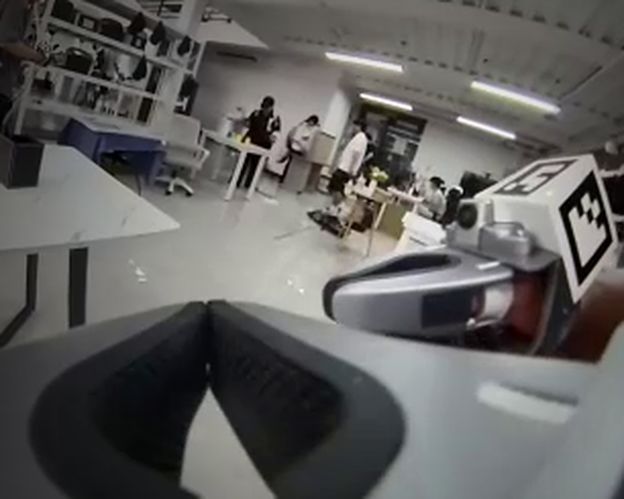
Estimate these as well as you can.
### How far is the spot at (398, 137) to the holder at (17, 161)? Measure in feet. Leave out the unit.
21.9

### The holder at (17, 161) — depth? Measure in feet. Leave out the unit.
1.5

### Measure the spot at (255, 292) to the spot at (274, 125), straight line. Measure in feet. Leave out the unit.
9.2

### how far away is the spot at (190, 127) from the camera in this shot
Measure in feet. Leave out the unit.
10.2

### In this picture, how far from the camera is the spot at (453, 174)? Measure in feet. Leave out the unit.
21.1

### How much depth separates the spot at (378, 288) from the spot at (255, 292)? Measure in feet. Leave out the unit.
6.7

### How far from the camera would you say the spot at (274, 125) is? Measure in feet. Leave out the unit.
13.5

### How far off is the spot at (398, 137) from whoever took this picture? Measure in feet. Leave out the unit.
20.7

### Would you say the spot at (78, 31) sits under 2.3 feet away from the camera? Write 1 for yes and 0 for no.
0

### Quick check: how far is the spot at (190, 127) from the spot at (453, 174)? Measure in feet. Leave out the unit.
17.8

